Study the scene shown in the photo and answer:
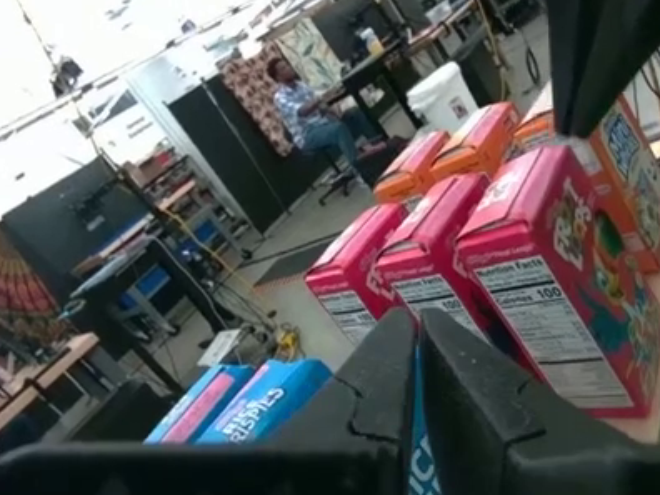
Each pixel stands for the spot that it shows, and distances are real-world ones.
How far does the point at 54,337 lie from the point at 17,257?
53.4cm

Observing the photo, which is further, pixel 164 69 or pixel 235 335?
pixel 164 69

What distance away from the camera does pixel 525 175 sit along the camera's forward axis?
0.248m

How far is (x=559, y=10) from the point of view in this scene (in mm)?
193

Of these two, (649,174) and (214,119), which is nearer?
(649,174)

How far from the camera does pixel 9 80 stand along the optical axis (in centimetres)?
428.4

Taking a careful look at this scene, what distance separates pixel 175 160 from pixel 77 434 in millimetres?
3627

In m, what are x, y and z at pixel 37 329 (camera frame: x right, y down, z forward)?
(-1.581, 0.441, 3.034)

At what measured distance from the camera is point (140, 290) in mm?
4338

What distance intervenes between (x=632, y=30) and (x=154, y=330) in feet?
14.889

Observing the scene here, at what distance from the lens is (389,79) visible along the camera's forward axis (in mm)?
4326

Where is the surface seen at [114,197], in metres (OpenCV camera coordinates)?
(-1.251, -0.294, 3.222)

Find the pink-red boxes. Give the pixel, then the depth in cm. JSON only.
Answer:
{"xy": [545, 265], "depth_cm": 22.4}

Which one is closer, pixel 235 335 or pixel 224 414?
pixel 224 414

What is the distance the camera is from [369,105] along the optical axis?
469.9cm

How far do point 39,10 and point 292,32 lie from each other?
214.3 cm

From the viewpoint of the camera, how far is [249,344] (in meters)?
3.451

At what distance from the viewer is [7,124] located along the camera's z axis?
4260 millimetres
